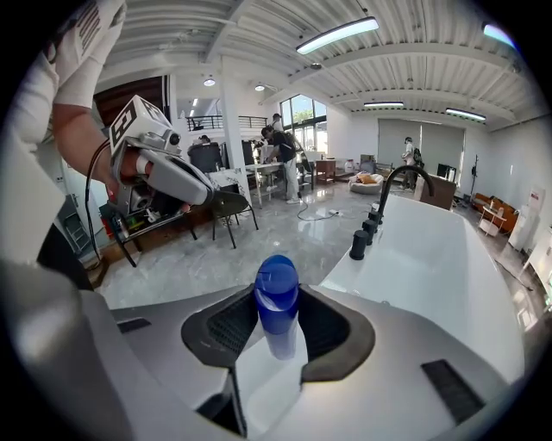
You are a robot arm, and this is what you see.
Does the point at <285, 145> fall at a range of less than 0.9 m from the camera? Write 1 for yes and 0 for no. 0
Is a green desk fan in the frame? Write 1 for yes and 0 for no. 0
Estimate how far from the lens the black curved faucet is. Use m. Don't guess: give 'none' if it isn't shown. 0.44 m
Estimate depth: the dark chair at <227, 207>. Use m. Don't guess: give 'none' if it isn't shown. 1.31 m
